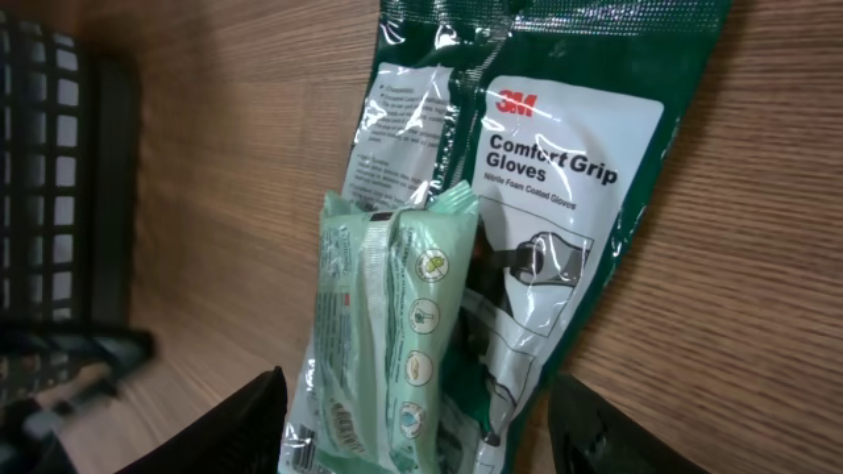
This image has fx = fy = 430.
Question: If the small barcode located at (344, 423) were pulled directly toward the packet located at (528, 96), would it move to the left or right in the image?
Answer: right

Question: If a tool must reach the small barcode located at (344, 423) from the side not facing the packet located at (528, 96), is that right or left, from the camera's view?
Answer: left

